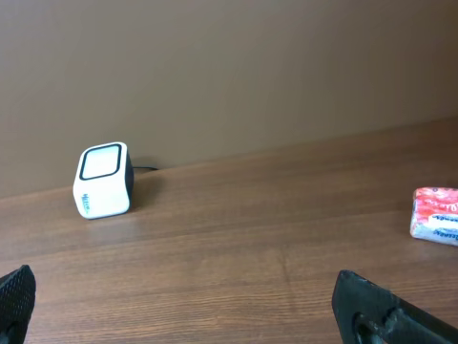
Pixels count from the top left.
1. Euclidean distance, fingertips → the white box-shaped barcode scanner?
About 0.429 m straight-line.
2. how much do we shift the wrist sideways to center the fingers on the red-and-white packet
0.280 m to the right, approximately.
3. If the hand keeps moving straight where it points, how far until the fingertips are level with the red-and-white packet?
Looks like 0.205 m.
